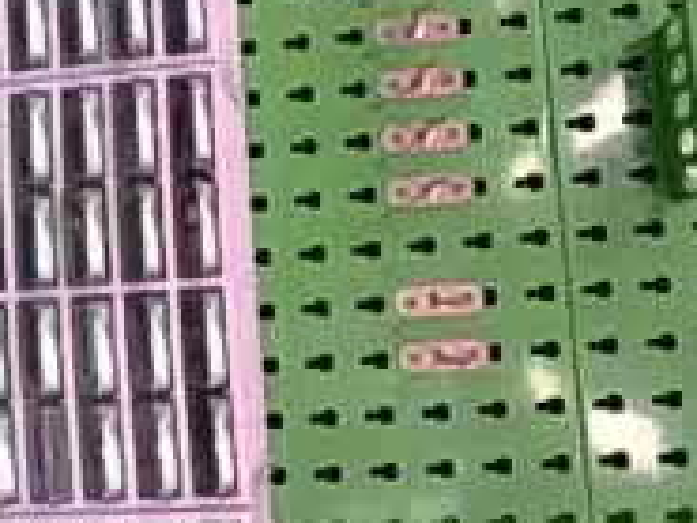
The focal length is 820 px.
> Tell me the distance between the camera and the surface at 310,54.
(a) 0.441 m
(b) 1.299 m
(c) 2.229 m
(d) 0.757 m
d
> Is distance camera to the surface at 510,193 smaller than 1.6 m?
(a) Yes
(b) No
a
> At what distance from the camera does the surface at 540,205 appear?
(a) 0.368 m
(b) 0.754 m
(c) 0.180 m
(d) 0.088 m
b
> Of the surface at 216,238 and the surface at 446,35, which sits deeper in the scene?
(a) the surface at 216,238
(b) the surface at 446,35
b
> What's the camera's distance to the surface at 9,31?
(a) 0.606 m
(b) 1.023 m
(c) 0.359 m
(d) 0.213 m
a
